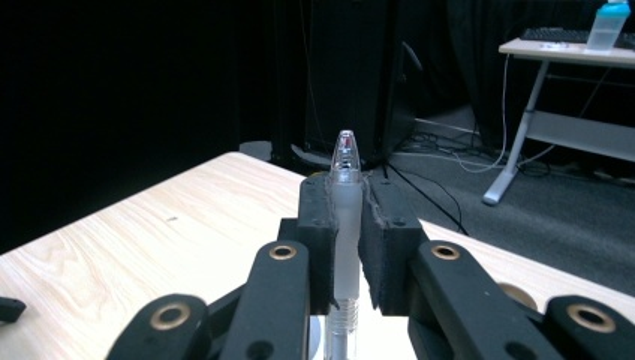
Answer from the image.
Input: What's the camera's distance to the pen? If it isn't there, say 'null'.
Output: About 10 cm.
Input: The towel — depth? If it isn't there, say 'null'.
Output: null
Input: Estimate the distance between the camera and the spot at (291, 278).
Output: Somewhere near 6 cm.
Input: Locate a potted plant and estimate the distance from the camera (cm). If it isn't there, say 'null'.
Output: null
Input: For this image, is the spot at (598, 20) less than 50 cm away from the camera?
Output: no
